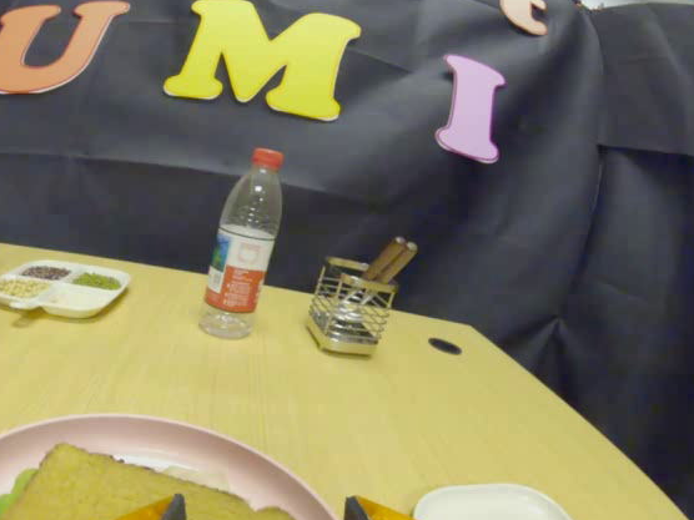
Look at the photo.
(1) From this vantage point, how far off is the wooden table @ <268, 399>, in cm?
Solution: 32.3 cm.
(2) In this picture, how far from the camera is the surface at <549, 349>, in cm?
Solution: 95.1 cm.
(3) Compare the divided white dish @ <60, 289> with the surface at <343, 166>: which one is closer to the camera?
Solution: The divided white dish @ <60, 289>.
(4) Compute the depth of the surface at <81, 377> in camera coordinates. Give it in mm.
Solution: 265 mm.
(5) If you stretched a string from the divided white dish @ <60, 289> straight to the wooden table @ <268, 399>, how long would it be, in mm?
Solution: 293 mm.
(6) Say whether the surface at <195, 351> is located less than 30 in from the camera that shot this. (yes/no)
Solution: Yes.
